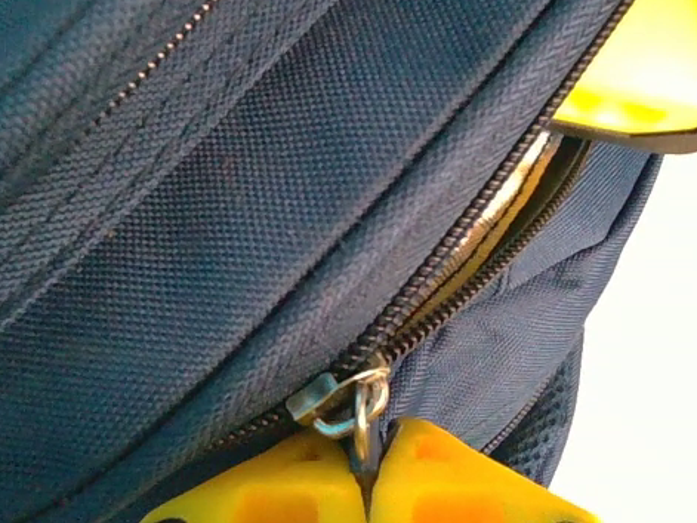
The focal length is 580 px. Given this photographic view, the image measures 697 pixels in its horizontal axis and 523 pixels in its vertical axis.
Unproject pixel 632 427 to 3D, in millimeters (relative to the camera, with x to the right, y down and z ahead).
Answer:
(139, 81, 279)

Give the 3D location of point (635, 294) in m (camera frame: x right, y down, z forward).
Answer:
(0.151, 0.017, 0.300)

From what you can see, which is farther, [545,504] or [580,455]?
[580,455]

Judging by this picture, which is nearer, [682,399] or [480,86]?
[480,86]

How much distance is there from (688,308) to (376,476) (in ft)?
0.99

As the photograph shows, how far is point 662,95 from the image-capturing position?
89 millimetres

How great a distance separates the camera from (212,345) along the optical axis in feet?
0.24

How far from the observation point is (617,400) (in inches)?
11.01

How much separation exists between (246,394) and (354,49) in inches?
1.93

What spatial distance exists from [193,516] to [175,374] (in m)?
0.02

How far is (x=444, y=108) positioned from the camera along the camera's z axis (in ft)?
0.25

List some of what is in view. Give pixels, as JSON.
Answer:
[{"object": "cream-yellow strip", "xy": [487, 231]}]

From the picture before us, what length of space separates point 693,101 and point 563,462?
0.21 m

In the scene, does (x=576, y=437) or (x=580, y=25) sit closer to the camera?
(x=580, y=25)

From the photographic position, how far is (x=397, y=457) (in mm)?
78

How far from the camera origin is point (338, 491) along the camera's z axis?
0.230 ft

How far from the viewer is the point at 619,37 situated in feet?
0.29

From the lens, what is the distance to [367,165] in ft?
0.25
